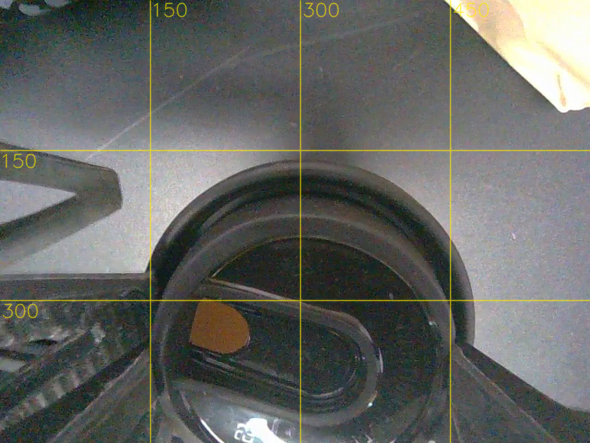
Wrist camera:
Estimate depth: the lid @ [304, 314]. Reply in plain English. The depth is 0.081 m.
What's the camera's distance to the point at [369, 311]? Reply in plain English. Maybe 0.082 m.
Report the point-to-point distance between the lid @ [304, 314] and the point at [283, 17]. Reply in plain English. It comes to 0.153 m.
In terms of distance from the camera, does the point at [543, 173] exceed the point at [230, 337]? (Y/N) Y
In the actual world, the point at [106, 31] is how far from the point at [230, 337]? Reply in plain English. Roughly 0.180 m.
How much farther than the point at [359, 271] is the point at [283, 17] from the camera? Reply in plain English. I'd say 0.095 m.
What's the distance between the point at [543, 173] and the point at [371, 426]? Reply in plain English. About 0.165 m apart.
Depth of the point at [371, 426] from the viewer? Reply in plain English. About 0.086 m.
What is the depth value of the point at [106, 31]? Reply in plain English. 0.185 m.
